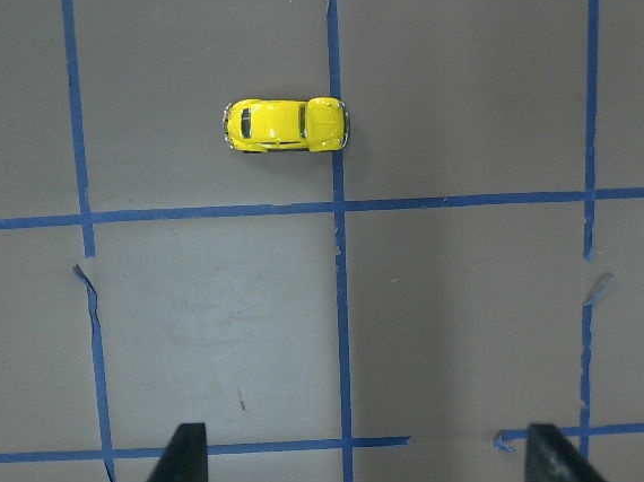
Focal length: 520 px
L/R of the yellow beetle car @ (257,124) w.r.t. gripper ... Left
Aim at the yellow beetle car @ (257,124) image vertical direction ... Up
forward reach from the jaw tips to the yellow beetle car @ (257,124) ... 12.3 inches
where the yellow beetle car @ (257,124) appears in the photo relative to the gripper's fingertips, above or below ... Above
